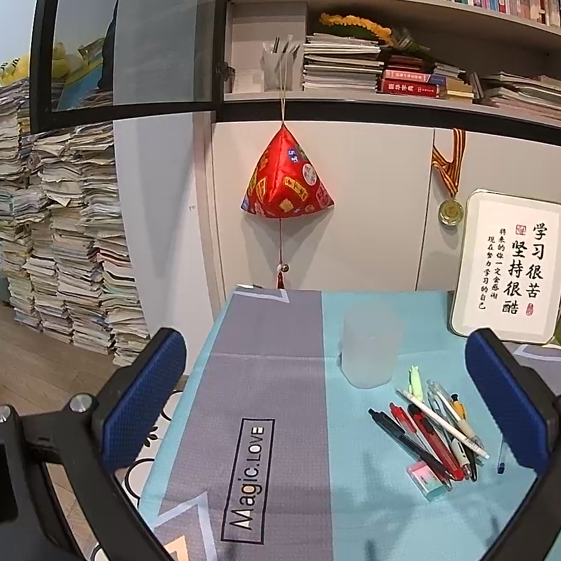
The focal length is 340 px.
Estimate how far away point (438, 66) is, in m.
0.836
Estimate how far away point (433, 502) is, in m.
0.241
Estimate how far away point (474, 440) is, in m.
0.295
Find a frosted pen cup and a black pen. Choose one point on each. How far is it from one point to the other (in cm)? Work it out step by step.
Frosted pen cup: pixel (366, 357), depth ≈ 38.5 cm
Black pen: pixel (381, 417), depth ≈ 35.3 cm
Offset across the image ≈ 7.0 cm
Depth offset = 38.5 - 35.3 = 3.2 cm
Total distance = √(offset across the image² + depth offset²) = √(7.0² + 3.2²) = 7.7 cm
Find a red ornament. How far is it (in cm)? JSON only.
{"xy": [287, 187], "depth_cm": 63.2}
